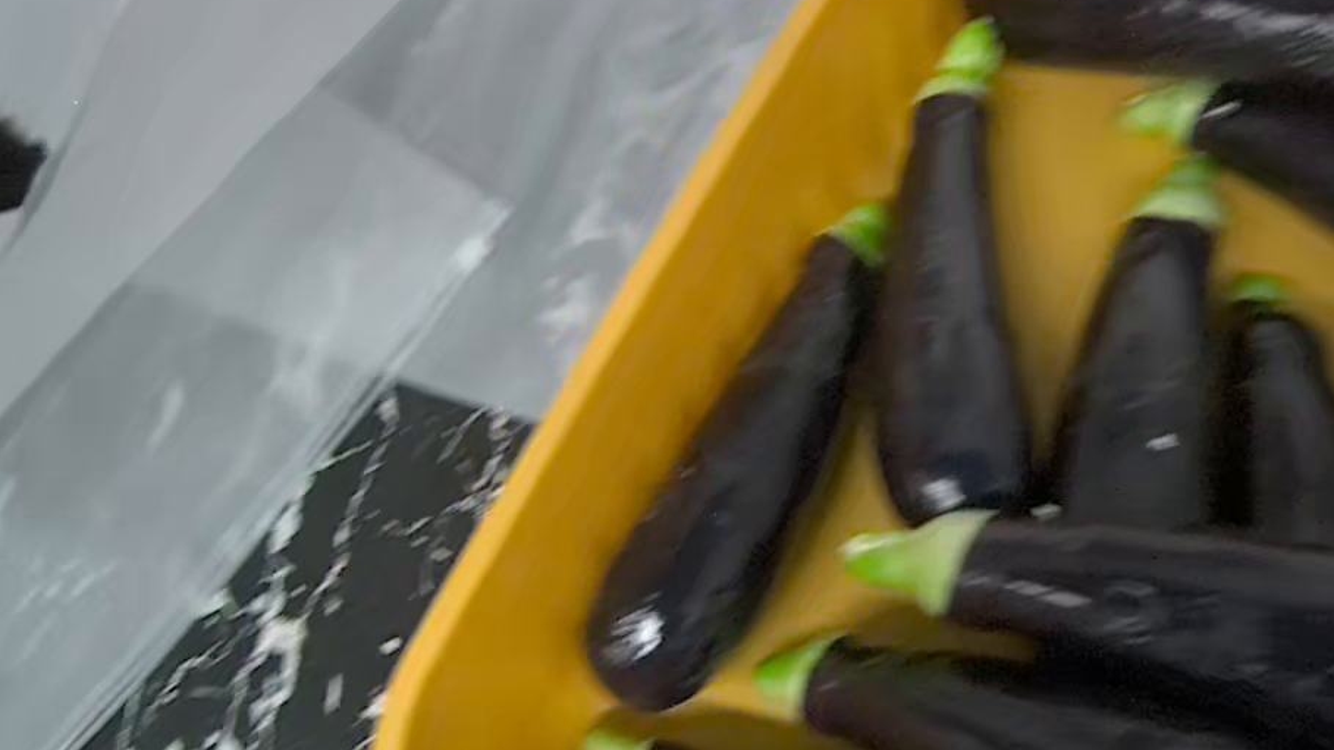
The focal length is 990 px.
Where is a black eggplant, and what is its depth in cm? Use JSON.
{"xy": [702, 558], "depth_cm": 25.6}
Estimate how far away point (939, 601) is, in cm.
21.9
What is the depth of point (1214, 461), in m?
0.239
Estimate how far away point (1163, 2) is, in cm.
27.2
